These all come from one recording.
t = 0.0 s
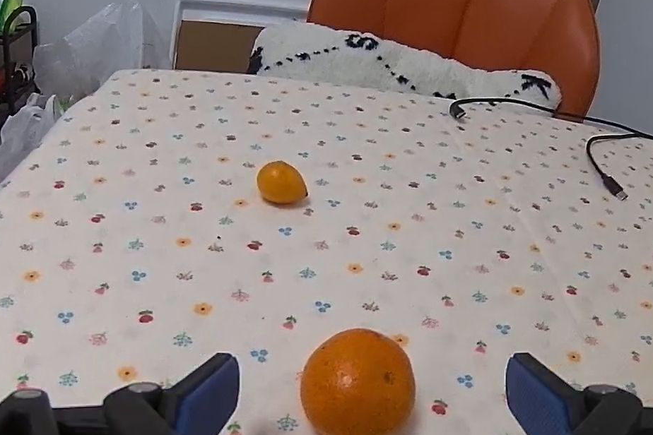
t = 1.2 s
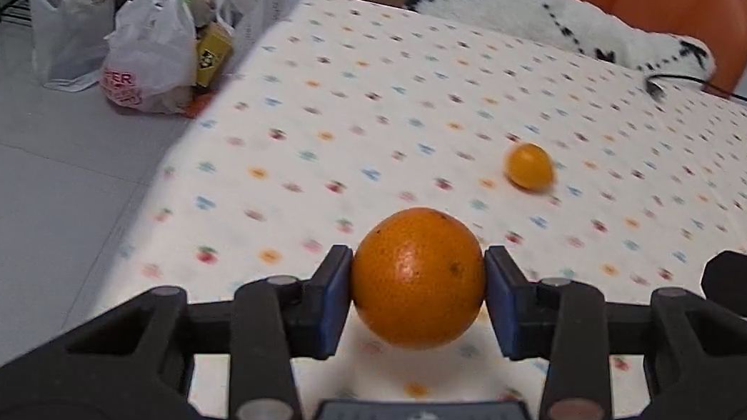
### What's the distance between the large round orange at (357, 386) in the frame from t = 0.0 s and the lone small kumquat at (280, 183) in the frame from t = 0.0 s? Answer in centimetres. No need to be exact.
about 15 cm

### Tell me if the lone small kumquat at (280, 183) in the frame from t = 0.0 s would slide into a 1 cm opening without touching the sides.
no

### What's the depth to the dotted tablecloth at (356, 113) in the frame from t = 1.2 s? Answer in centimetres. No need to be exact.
about 30 cm

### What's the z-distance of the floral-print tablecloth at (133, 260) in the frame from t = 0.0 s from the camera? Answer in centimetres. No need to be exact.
about 24 cm

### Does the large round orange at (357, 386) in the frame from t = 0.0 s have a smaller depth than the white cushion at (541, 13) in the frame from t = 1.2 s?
yes

